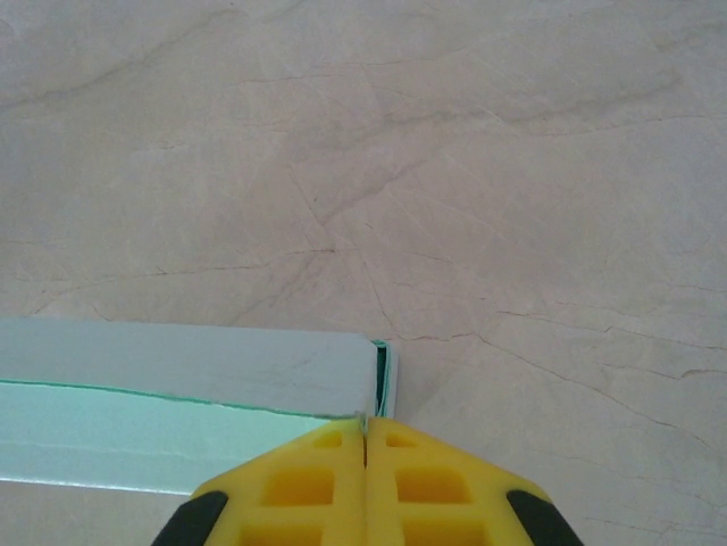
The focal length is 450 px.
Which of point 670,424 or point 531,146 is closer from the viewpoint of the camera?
point 670,424

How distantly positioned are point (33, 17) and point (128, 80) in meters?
0.108

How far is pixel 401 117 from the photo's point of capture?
0.251 m

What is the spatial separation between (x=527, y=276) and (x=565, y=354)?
0.130 feet

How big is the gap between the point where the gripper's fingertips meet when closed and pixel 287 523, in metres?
0.036

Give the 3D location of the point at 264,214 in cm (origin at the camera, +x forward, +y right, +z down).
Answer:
(24.8, -5.2, -3.3)

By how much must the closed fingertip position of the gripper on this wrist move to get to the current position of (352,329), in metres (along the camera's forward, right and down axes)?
(0.130, -0.004, -0.008)

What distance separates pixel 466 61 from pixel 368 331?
163 mm

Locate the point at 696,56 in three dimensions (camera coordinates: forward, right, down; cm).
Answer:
(23.2, 17.8, -11.4)

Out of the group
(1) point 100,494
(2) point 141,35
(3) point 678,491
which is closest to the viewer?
(3) point 678,491

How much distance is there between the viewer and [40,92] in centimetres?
30.1

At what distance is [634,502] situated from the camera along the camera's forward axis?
18.4 centimetres

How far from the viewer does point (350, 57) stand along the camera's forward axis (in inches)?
10.52

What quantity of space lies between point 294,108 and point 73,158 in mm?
146

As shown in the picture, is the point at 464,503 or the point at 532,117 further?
the point at 532,117

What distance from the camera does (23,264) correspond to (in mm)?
265

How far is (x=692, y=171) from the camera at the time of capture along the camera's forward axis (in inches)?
8.53

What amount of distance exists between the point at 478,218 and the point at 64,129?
269 millimetres

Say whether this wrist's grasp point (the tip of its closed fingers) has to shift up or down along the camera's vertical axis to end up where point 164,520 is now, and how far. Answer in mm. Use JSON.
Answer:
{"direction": "down", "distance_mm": 83}

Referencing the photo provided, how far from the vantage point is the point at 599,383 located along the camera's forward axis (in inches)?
7.80

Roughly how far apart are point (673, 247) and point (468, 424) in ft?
0.418

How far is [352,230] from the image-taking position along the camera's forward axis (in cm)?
23.7

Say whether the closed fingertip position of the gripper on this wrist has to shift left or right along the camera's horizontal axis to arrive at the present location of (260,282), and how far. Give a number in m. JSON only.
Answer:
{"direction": "left", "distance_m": 0.053}

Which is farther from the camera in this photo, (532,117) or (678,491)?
(532,117)

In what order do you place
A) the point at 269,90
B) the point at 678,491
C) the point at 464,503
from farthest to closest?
the point at 269,90, the point at 678,491, the point at 464,503

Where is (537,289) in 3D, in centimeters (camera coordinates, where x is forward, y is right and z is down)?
(21.3, 8.6, 0.7)

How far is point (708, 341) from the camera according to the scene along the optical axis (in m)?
0.195
